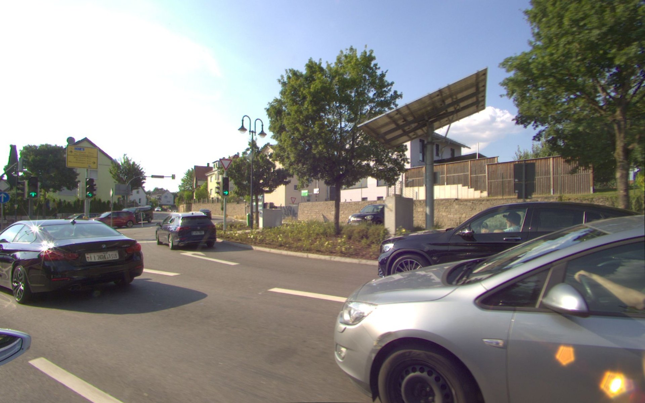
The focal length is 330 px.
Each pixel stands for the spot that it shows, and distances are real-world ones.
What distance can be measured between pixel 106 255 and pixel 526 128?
41.8 ft

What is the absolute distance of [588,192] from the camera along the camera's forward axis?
2060 cm

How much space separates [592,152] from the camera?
10847 mm

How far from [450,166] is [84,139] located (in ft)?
191

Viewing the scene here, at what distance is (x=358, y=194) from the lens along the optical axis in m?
38.6

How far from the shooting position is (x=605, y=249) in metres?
1.80

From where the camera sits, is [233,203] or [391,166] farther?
[233,203]

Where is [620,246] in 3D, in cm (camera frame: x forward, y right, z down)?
(177, 160, 20)

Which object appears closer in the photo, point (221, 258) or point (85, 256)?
point (85, 256)

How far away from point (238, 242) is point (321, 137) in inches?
232

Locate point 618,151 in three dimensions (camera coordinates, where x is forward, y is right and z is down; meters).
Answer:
(8.21, 7.36, -1.33)

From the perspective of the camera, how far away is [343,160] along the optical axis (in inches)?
535

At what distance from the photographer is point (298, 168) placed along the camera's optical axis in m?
14.1

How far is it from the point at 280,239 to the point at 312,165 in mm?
3564

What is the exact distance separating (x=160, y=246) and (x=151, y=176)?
37.6 meters

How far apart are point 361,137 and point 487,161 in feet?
48.7

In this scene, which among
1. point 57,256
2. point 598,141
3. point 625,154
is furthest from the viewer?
point 598,141

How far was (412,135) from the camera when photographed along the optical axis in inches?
520

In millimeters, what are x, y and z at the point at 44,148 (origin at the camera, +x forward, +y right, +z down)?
(39140, -33080, -6769)

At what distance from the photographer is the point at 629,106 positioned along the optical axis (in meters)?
7.48

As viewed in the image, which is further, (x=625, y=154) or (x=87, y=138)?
(x=87, y=138)

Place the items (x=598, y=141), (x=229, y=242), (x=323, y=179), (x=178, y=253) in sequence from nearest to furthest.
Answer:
(x=598, y=141)
(x=178, y=253)
(x=229, y=242)
(x=323, y=179)

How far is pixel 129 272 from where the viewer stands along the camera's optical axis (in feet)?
19.6
